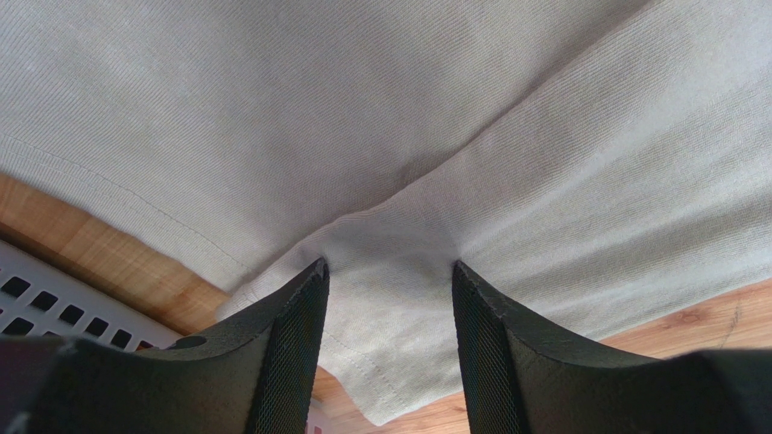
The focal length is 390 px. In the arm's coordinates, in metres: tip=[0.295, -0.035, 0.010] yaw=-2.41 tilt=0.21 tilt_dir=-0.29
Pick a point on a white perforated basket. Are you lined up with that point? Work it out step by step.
White perforated basket: pixel (52, 305)
Going straight down, the gripper lands at: (390, 267)
Offset right in the image ~ -0.132 m
Offset up in the image ~ -0.016 m
Image right, in the arm's axes = (cos(yaw), sin(yaw)) = (cos(-2.41), sin(-2.41)) = (-0.744, -0.668)
Image up, in the arm's axes = (-sin(yaw), cos(yaw)) = (0.668, -0.744)
Move = offset right * image right + offset up * image up = -0.132 * (-0.744, -0.668) + (-0.016) * (0.668, -0.744) = (0.088, 0.100) m
New position = tip + move = (0.295, -0.035) + (0.088, 0.100) = (0.383, 0.065) m
Distance to move = sqrt(0.088**2 + 0.100**2) = 0.133 m
Lined up (within 0.02 m)? 0.133 >= 0.02, so no
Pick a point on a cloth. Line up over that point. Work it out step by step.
Cloth: pixel (526, 136)
Going straight down, the gripper lands at: (390, 267)
Offset right in the image ~ 0.038 m
Offset up in the image ~ 0.059 m
Image right, in the arm's axes = (cos(yaw), sin(yaw)) = (cos(-2.41), sin(-2.41)) = (-0.744, -0.668)
Image up, in the arm's axes = (-sin(yaw), cos(yaw)) = (0.668, -0.744)
Move = offset right * image right + offset up * image up = 0.038 * (-0.744, -0.668) + 0.059 * (0.668, -0.744) = (0.011, -0.069) m
New position = tip + move = (0.295, -0.035) + (0.011, -0.069) = (0.306, -0.104) m
Distance to move = sqrt(0.011**2 + (-0.069)**2) = 0.070 m
Already lined up (within 0.02 m)? 0.070 >= 0.02, so no
